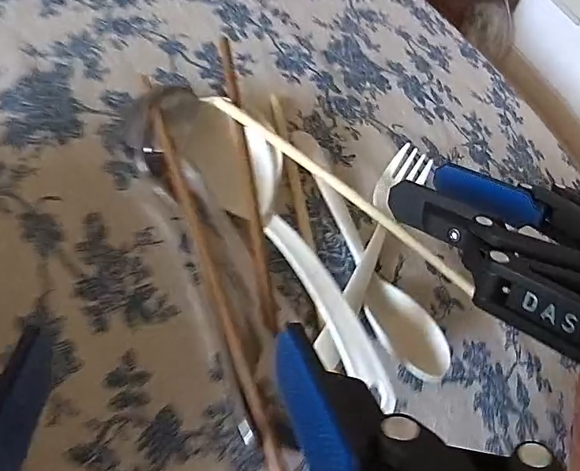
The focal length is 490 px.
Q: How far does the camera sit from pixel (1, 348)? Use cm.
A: About 15.9 cm.
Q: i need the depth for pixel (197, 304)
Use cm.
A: About 20.2 cm.
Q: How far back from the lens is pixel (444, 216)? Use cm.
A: About 19.4 cm.
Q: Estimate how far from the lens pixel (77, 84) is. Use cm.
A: About 24.7 cm.
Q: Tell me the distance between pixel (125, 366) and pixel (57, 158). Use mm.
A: About 111 mm.
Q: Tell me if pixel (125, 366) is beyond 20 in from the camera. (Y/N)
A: N.
